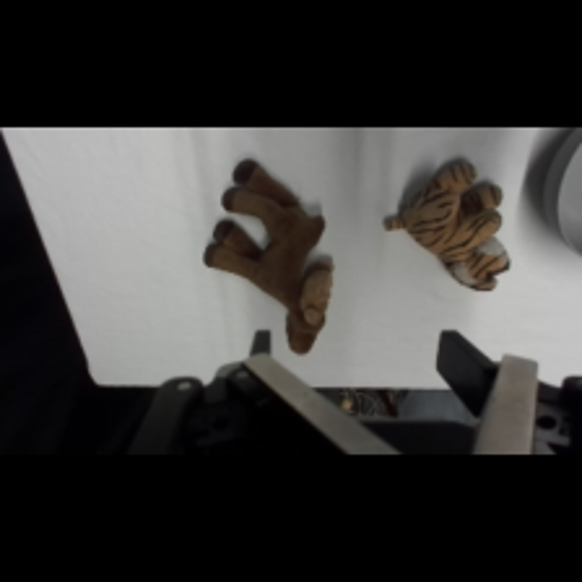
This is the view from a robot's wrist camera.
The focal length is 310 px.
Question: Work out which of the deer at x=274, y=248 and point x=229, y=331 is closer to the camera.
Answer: The deer at x=274, y=248.

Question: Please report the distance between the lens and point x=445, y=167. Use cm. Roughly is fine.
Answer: 35 centimeters.

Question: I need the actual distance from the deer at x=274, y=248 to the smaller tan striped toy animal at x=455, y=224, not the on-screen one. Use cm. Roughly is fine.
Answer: 19 centimeters.

